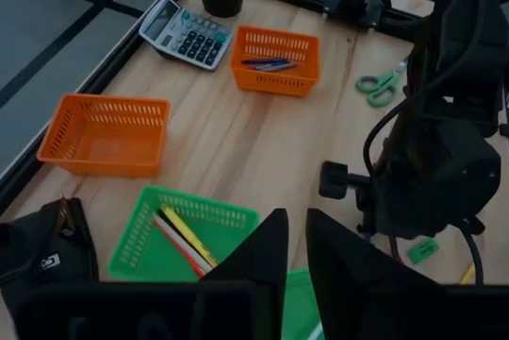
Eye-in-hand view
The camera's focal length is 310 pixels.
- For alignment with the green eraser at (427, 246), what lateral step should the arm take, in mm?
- right 216 millimetres
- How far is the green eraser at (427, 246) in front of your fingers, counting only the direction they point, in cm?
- approximately 29 centimetres
